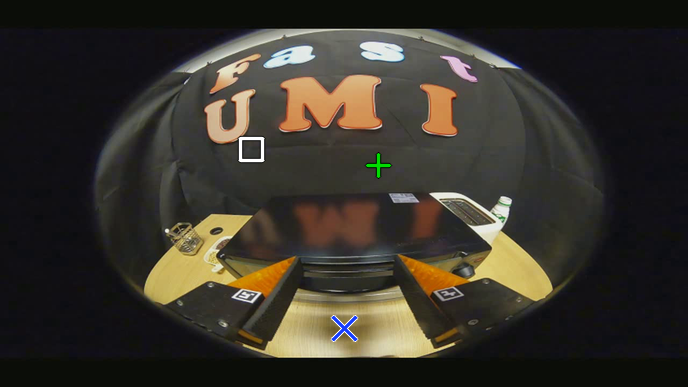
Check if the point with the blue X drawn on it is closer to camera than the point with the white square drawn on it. Yep.
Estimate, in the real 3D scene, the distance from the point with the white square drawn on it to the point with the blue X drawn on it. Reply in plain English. Around 77.0 centimetres, point to point.
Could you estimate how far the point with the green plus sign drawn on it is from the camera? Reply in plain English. The camera is 68.5 centimetres from the point with the green plus sign drawn on it.
